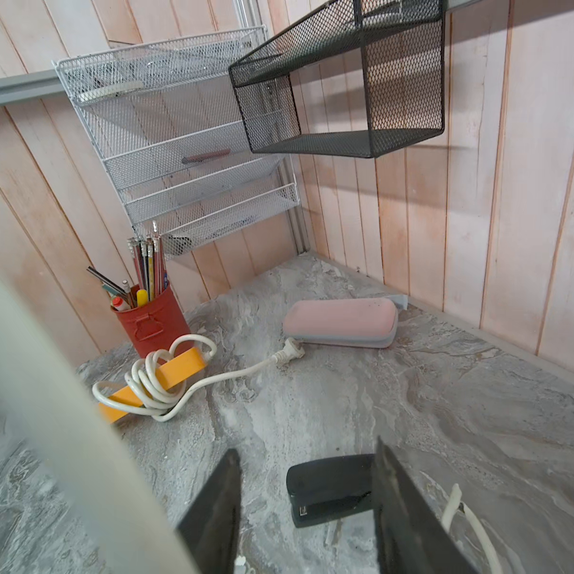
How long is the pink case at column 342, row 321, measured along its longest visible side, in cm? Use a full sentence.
Based on the photo, the length of the pink case at column 342, row 321 is estimated at 17.2 centimetres.
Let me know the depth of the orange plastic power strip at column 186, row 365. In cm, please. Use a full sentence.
The orange plastic power strip at column 186, row 365 has a depth from the camera of 43.8 centimetres.
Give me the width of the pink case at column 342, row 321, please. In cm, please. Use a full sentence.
The width across the pink case at column 342, row 321 works out to 6.8 centimetres.
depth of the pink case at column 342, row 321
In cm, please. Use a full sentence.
The photo places the pink case at column 342, row 321 at a depth of 47.4 centimetres.
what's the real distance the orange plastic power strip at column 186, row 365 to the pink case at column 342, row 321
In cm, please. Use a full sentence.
distance from the orange plastic power strip at column 186, row 365 to the pink case at column 342, row 321 is roughly 22.6 centimetres
